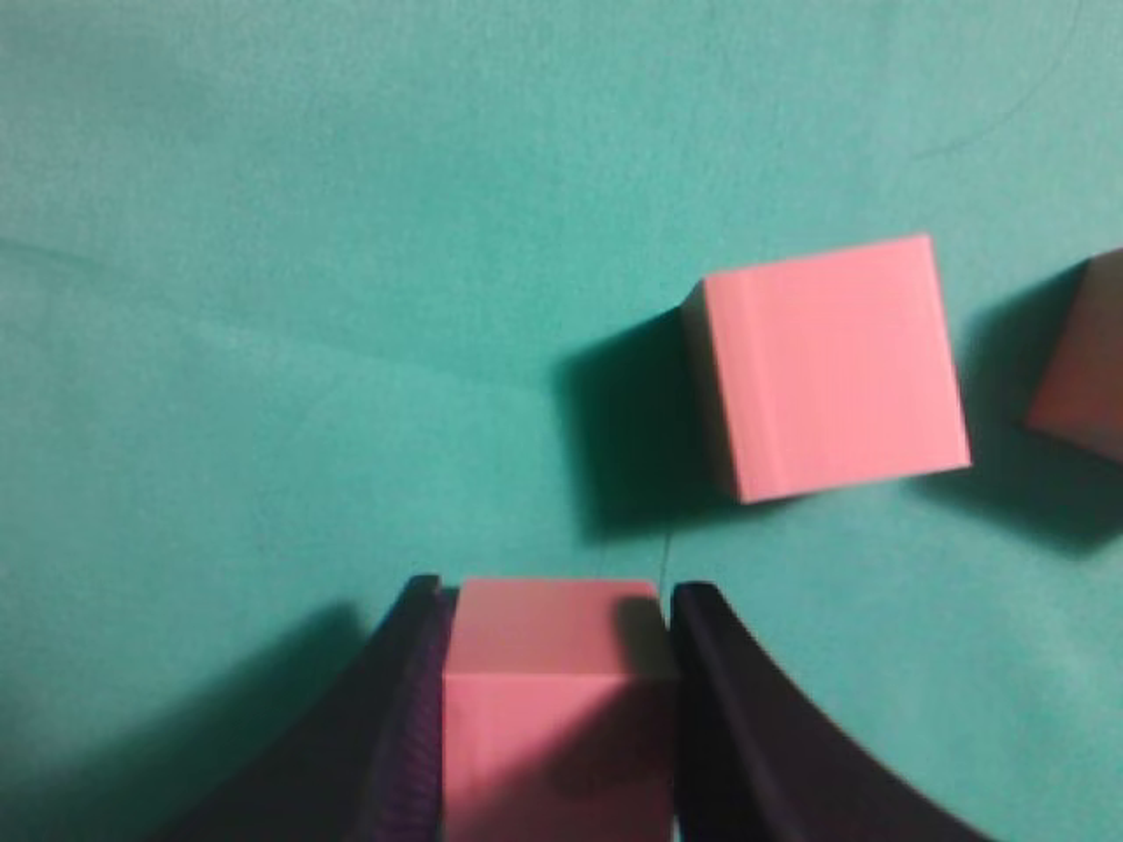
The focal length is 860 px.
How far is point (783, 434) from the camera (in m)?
0.11
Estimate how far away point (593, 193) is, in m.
0.15
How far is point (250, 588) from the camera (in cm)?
14.6
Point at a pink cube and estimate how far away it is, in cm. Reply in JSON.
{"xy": [820, 351], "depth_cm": 11.3}
